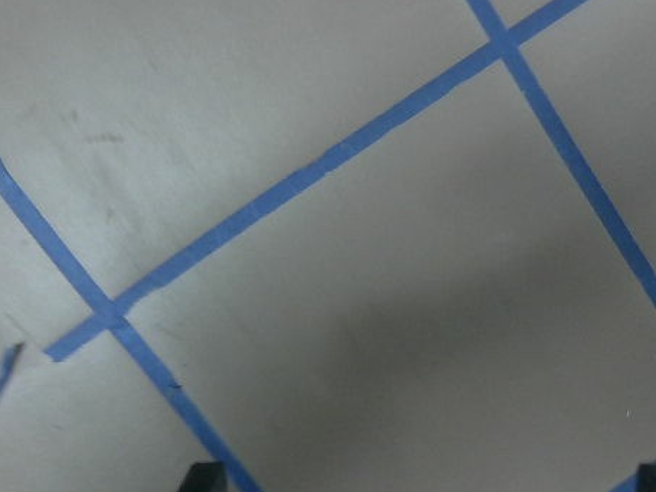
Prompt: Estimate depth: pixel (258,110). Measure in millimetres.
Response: 354mm from the camera.

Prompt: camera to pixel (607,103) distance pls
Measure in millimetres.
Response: Roughly 350mm.

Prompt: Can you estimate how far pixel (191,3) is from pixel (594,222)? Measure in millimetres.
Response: 245mm

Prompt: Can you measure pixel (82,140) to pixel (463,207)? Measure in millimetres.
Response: Around 204mm, point to point.

